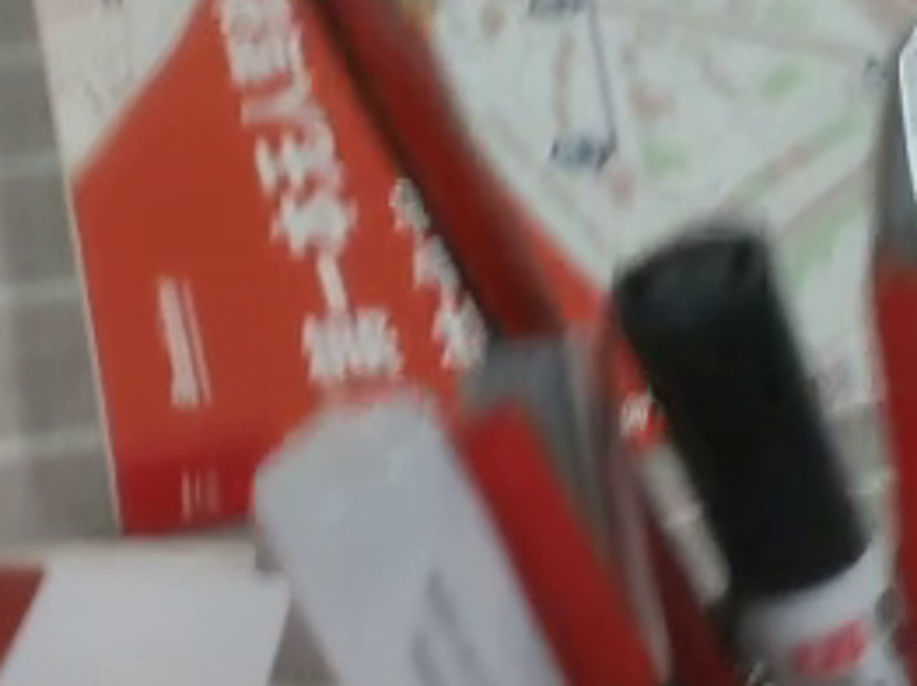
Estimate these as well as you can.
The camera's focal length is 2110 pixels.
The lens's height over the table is 0.263 metres.
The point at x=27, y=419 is 0.000 metres above the table.
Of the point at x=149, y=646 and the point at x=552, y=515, the point at x=149, y=646 is lower.
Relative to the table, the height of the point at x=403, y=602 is 0.146 metres.
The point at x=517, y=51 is 0.018 metres above the table.
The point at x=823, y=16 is 0.018 metres above the table.
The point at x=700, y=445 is 0.132 metres above the table.
